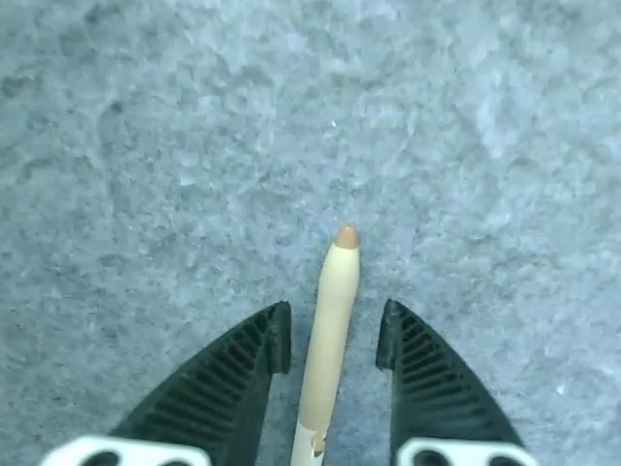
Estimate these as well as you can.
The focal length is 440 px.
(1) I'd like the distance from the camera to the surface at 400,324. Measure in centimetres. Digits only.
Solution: 11
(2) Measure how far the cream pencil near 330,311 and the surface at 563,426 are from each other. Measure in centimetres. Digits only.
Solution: 9
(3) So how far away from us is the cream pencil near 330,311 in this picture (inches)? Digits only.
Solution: 5
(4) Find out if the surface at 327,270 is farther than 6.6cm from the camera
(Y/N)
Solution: Y
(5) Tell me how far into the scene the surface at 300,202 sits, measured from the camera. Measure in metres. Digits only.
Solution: 0.12
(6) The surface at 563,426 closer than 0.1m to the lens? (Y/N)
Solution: N
